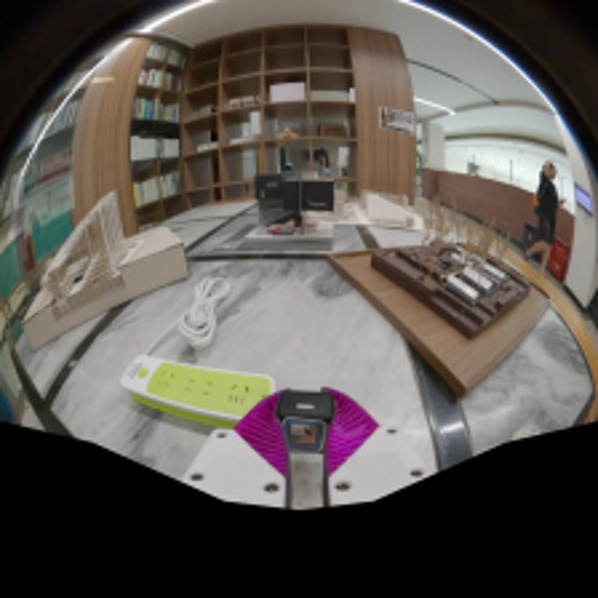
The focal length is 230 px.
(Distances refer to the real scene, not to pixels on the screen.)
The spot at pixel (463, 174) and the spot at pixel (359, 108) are 4.69 m apart.
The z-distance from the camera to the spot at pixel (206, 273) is 0.54 m.
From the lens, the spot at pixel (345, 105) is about 2.00 m away.
